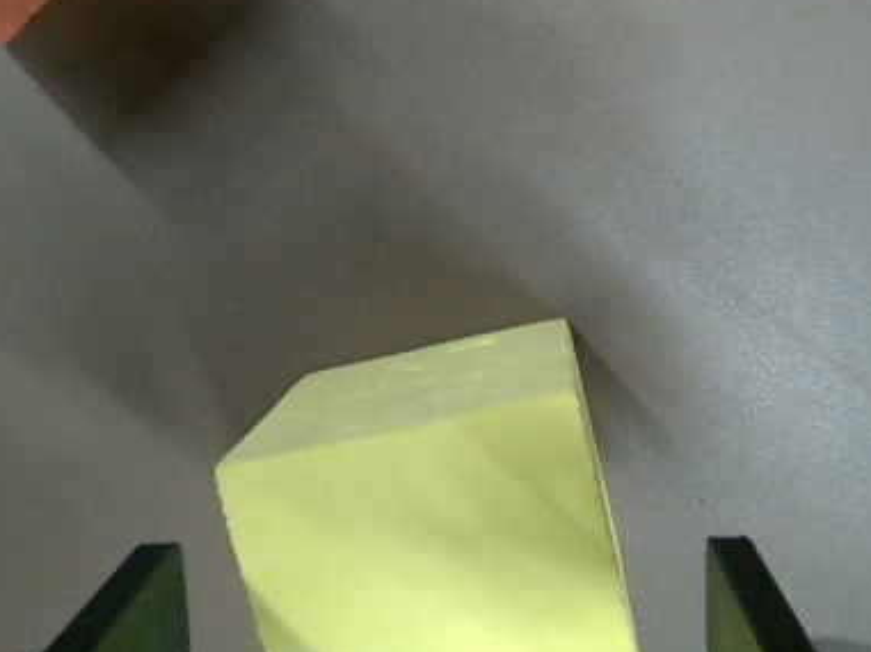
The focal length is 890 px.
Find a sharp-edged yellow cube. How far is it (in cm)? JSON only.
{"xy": [417, 499], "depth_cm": 14.7}
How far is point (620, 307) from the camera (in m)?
0.203
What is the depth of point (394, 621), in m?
0.149
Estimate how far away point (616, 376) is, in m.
0.205
